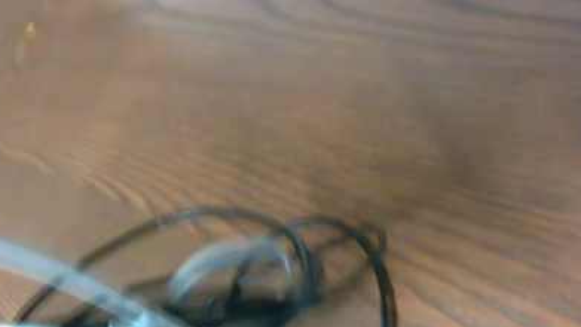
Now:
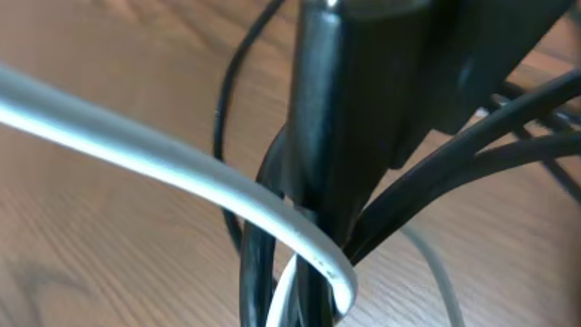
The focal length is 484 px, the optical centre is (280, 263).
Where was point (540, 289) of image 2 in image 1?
out of view
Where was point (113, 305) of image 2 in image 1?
out of view
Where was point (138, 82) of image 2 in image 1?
[150, 254]
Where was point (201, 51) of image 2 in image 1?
[193, 233]
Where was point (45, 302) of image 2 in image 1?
out of view
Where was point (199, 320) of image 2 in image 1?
out of view
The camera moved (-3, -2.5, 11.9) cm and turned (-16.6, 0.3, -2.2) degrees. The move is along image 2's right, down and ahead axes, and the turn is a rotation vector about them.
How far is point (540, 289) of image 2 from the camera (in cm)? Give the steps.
Match in image 1: out of view, so can't triangulate
Estimated depth ≈ 18.7 cm
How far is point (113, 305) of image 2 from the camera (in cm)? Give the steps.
Match in image 1: out of view, so can't triangulate
Estimated depth ≈ 32.6 cm
